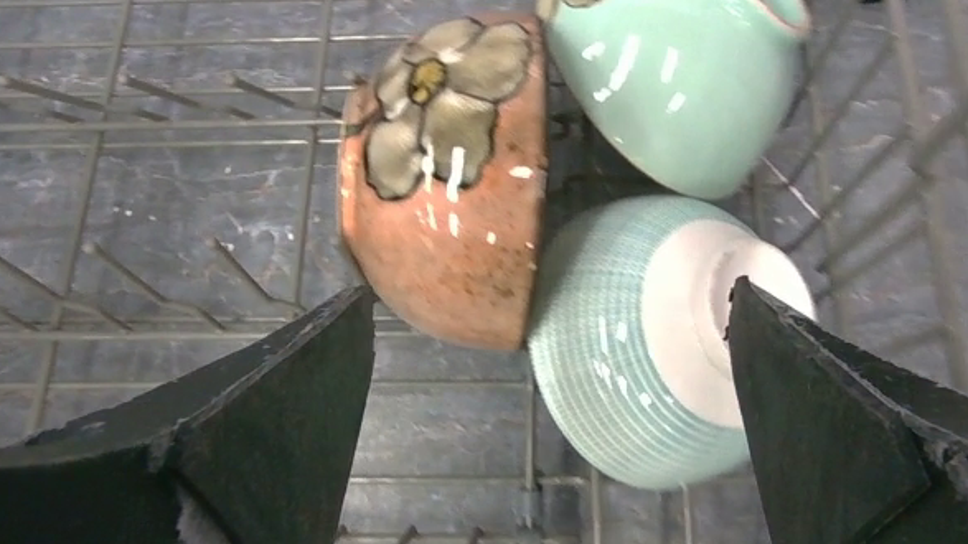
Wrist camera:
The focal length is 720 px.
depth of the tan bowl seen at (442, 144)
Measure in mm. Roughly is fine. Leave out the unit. 216
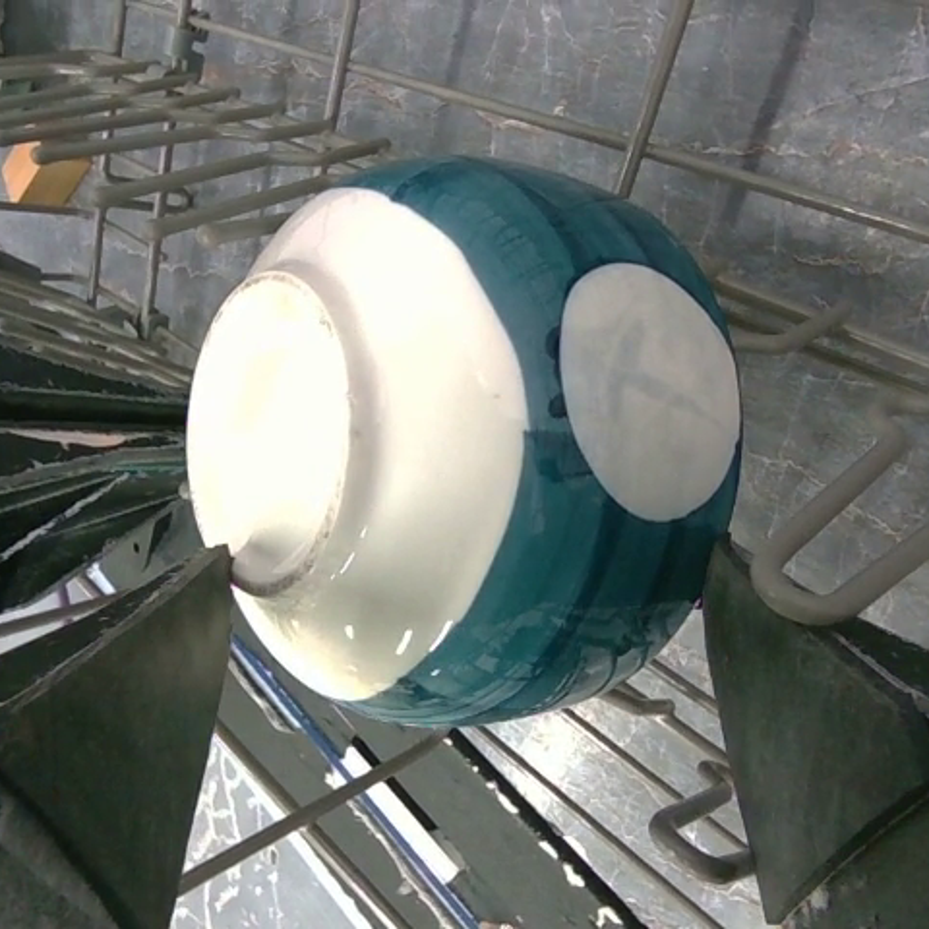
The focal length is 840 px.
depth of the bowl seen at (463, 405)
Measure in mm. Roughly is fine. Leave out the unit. 116
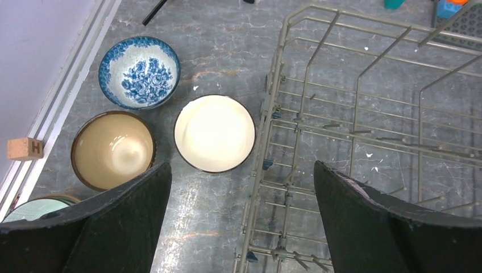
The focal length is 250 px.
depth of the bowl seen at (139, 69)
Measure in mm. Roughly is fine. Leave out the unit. 404
